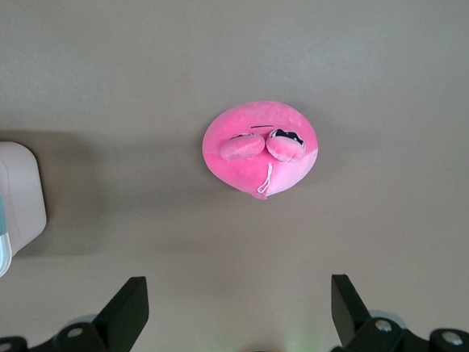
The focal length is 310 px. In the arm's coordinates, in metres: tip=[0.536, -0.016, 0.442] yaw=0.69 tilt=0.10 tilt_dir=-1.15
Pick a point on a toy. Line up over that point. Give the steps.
Toy: pixel (260, 149)
Spot straight below the gripper: (256, 166)
Error right in the image ≈ 0.007 m
Error up in the image ≈ 0.028 m
Image right, in the arm's axes = (cos(yaw), sin(yaw)) = (cos(0.69), sin(0.69)) = (0.771, 0.637)
Image up, in the arm's axes = (-sin(yaw), cos(yaw)) = (-0.637, 0.771)
Move = error right × image right + error up × image up = 0.007 × (0.771, 0.637) + 0.028 × (-0.637, 0.771) = (-0.012, 0.026) m
Goal = tip + move = (0.536, -0.016) + (-0.012, 0.026) = (0.524, 0.010) m
Length of the move = √((-0.012)² + 0.026²) = 0.029 m
Lined up to begin with (within 0.02 m)? 0.029 ≥ 0.02, so no
